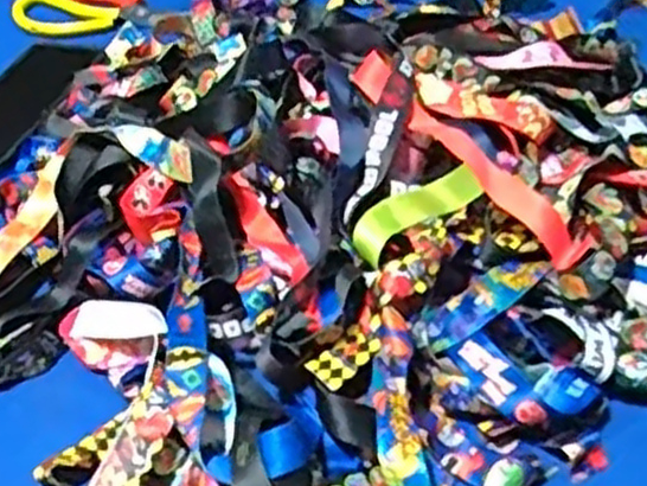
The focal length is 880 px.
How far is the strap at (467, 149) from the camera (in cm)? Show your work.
Edge pixels: (358, 64), (581, 258)
Physical size ≈ 17.1 cm
Apparent size = sqrt((581 - 358)^2 + (258 - 64)^2) = 296 px
Depth = focal length * physical size / apparent size = 880 * 17.1 / 296 = 50.8 cm
